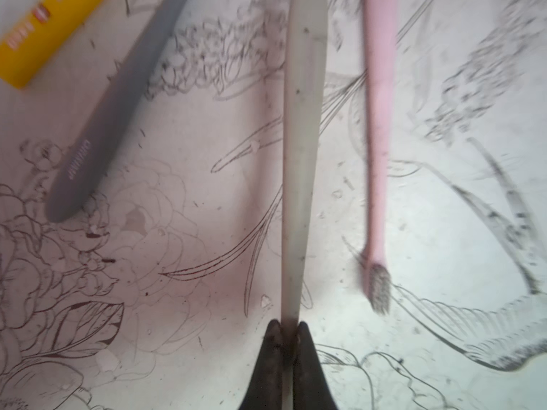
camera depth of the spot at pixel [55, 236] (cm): 12.7
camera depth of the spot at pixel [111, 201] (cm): 12.4
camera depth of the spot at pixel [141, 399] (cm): 13.8
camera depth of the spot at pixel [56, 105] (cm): 11.9
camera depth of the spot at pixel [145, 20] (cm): 11.3
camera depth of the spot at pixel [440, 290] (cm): 12.6
